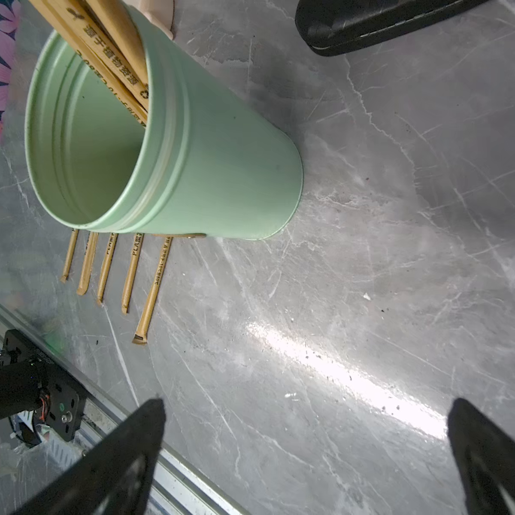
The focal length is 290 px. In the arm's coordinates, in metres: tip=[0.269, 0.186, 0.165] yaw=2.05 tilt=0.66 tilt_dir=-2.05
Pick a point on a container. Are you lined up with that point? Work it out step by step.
Container: at (184, 164)
Spot straight below the gripper: (376, 328)
Error right in the picture ≈ -0.068 m
Error up in the picture ≈ 0.093 m
Picture right, in the arm's axes = (cos(yaw), sin(yaw)) = (cos(2.05), sin(2.05)) = (-0.461, 0.887)
Picture up, in the arm's axes = (-sin(yaw), cos(yaw)) = (-0.887, -0.461)
Move = error right × picture right + error up × picture up = -0.068 × (-0.461, 0.887) + 0.093 × (-0.887, -0.461) = (-0.051, -0.103) m
New position = tip + move = (0.269, 0.186) + (-0.051, -0.103) = (0.218, 0.083) m
Length of the move = √((-0.051)² + (-0.103)²) = 0.115 m
Lined up (within 0.02 m)? 0.115 ≥ 0.02, so no
